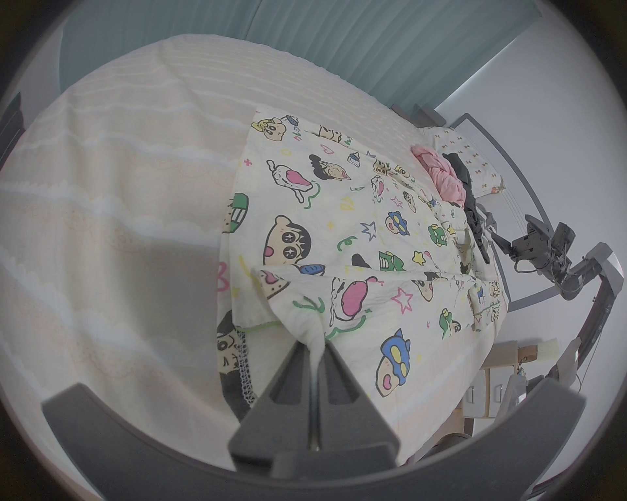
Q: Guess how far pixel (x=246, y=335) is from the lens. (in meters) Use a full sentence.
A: The depth of pixel (x=246, y=335) is 0.090 m.
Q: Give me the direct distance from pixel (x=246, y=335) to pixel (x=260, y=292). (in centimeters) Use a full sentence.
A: Taking depth into account, pixel (x=246, y=335) and pixel (x=260, y=292) are 2.8 cm apart.
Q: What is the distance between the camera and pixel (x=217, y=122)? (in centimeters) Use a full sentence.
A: The depth of pixel (x=217, y=122) is 14.8 cm.
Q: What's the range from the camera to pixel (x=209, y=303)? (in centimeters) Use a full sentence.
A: In this image, the depth of pixel (x=209, y=303) is roughly 9.2 cm.
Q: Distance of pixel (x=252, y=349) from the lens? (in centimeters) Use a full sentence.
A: In camera coordinates, pixel (x=252, y=349) has a depth of 8.8 cm.
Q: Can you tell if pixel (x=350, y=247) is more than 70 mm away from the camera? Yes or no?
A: Yes
